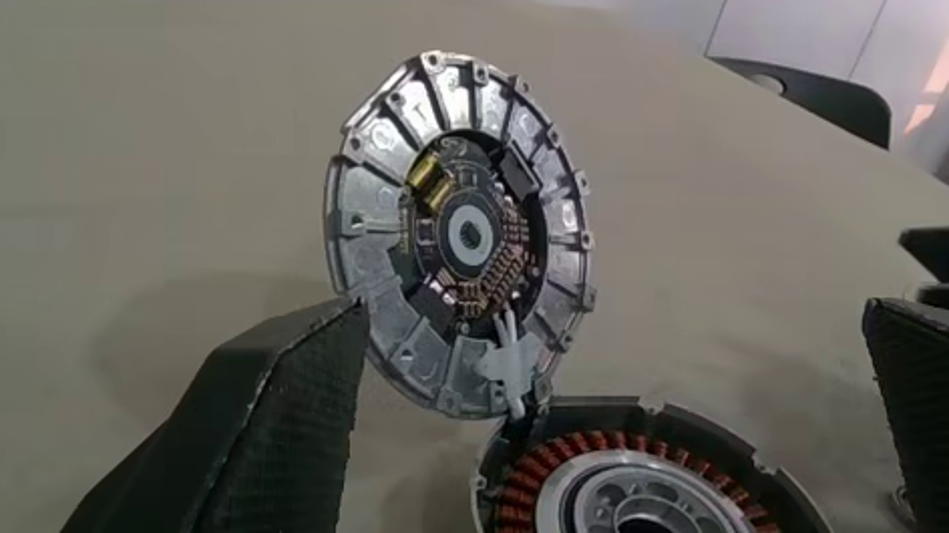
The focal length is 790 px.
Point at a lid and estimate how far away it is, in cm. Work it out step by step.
Location: (455, 216)
Endpoints: (451, 52), (465, 418)
Apparent size = √((465 − 451)² + (418 − 52)²) = 366 px
Real size ≈ 9.2 cm
Depth = focal length × real size ÷ apparent size = 790 × 9.2 ÷ 366 = 19.9 cm
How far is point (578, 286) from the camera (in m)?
0.230
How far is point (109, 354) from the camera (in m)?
0.219
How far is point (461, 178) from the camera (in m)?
0.205
